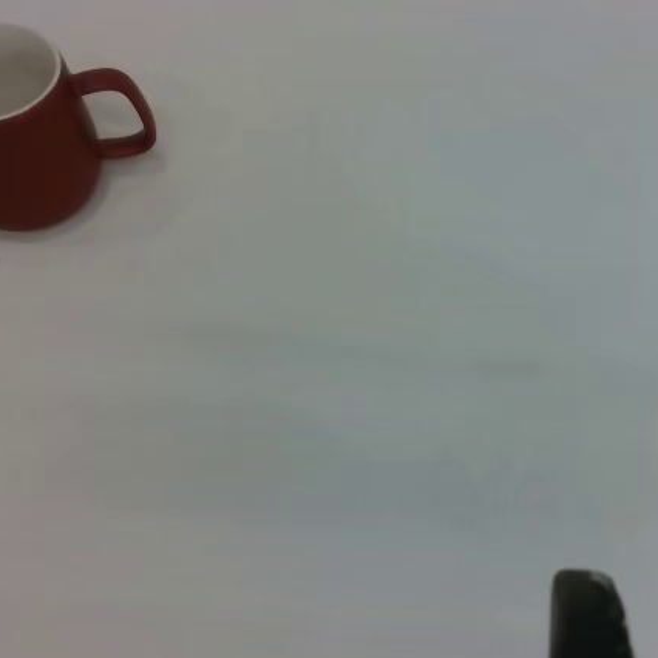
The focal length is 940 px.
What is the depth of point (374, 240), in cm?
57.4
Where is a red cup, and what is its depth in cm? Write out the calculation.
Location: (27, 153)
Endpoints: (50, 45), (50, 224)
Apparent size = 224 - 45 = 179 px
Physical size ≈ 9.9 cm
Distance from the camera = focal length × physical size / apparent size = 940 × 9.9 / 179 = 52.0 cm
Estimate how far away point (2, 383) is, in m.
0.510
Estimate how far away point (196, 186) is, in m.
0.587
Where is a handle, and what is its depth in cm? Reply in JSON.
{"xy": [94, 81], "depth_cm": 53.4}
